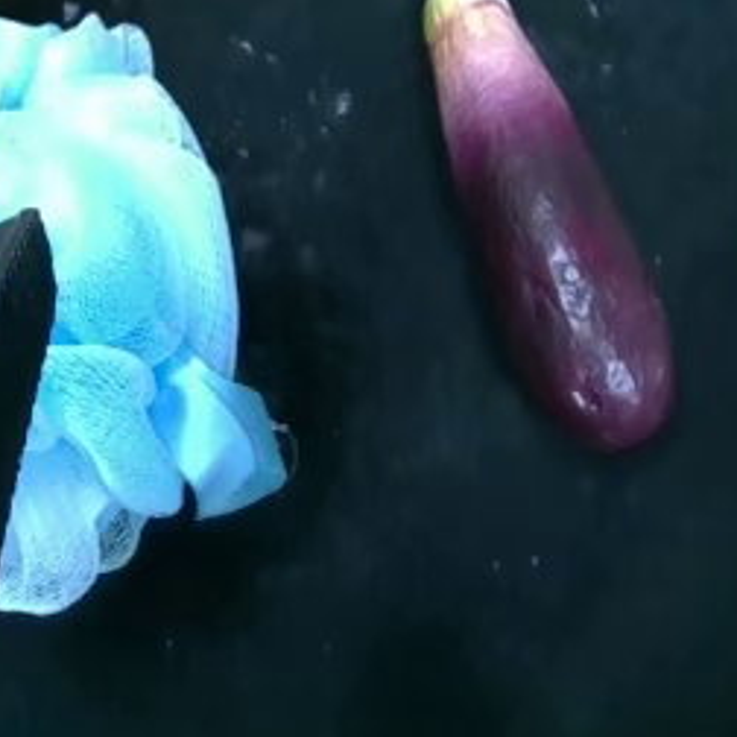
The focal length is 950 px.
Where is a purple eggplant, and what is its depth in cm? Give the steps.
Position in the image: (580, 305)
Endpoints: (471, 227), (599, 169)
Span in pixels = sqrt((599 - 471)**2 + (227 - 169)**2) = 141 px
True span ~ 3.9 cm
Depth = focal length * true span / span in pixels = 950 * 3.9 / 141 = 26.3 cm
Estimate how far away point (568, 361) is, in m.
0.250
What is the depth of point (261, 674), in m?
0.238
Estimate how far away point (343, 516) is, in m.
0.254
